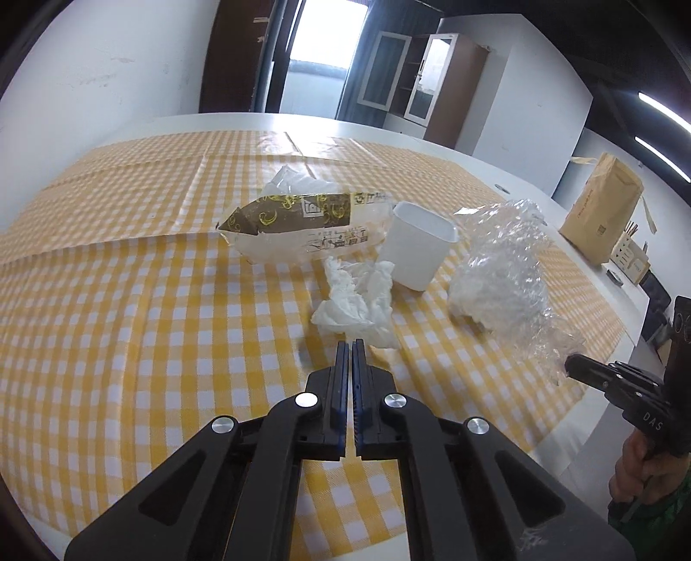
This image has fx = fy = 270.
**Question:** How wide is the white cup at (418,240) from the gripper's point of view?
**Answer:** 0.055 metres

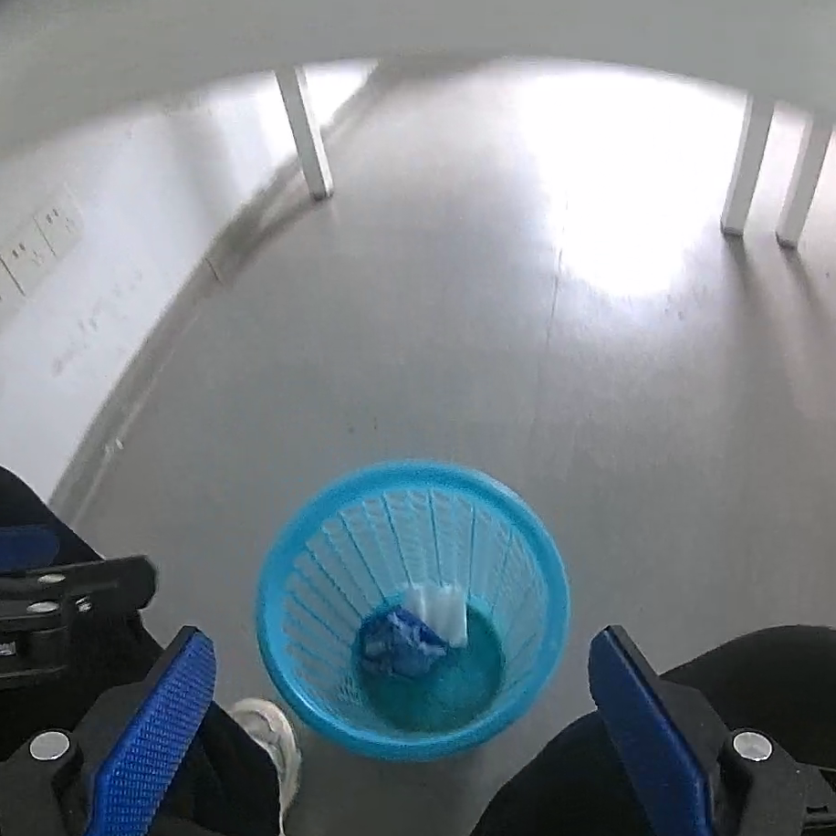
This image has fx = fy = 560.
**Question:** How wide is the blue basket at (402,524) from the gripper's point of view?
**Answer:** 0.258 metres

